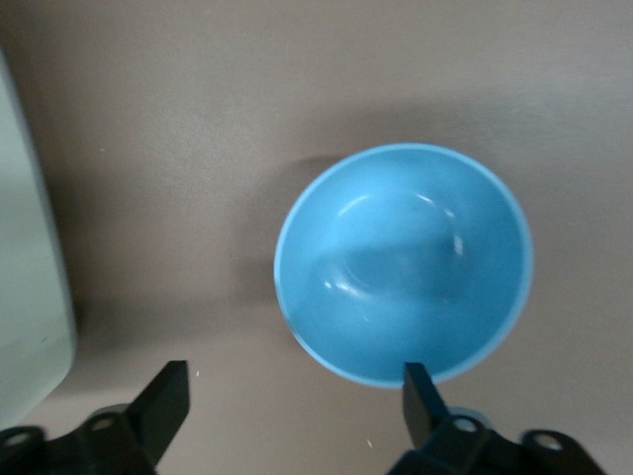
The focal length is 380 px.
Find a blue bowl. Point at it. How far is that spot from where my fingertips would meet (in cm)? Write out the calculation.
Where the fingertips would meet: pixel (295, 386), depth ≈ 16.4 cm
Blue bowl: pixel (403, 256), depth ≈ 23.6 cm
Forward = object depth - fingertip depth = 23.6 - 16.4 = 7.2 cm
Right of the fingertips ≈ 6.2 cm
Down from the fingertips ≈ -5.3 cm
Distance = sqrt(forward^2 + right^2 + down^2) = sqrt(7.2^2 + 6.2^2 + (-5.3)^2) = 10.9 cm
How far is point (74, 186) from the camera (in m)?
0.235
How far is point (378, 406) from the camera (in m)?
0.277
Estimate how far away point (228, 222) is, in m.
0.242
